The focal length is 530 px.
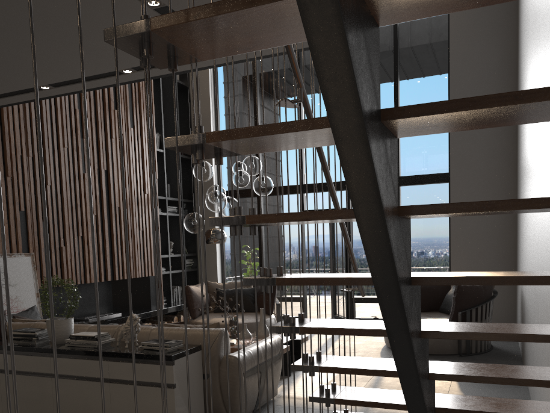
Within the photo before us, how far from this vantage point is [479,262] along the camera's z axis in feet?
27.3

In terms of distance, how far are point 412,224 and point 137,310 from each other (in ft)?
15.8

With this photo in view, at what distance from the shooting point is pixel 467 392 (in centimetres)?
476

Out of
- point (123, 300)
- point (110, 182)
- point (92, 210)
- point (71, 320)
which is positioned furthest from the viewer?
point (123, 300)

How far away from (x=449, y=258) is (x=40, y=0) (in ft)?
24.3

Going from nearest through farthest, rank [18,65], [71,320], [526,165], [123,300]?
[18,65] < [71,320] < [526,165] < [123,300]

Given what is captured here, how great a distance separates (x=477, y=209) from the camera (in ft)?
4.80

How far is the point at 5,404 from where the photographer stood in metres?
4.18

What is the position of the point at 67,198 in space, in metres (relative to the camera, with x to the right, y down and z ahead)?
(-2.74, -0.09, 7.04)

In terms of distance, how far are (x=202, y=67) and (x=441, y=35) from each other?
6479mm

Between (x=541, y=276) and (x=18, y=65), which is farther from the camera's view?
(x=18, y=65)

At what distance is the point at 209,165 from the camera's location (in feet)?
20.3

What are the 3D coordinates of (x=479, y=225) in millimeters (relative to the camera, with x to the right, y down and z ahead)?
(3217, 307, 8367)

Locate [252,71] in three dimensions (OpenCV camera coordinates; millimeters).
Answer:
(-419, -2446, 10219)

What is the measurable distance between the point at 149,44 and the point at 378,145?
618 millimetres

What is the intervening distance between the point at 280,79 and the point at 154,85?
7.45ft

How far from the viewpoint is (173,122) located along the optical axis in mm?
10059

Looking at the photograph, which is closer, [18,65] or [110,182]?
[18,65]

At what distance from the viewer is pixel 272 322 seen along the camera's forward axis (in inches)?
300

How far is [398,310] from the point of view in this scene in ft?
5.32

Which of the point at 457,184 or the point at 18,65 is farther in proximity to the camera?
the point at 457,184

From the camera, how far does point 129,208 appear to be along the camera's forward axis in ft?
27.1

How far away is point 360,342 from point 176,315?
3.37 metres
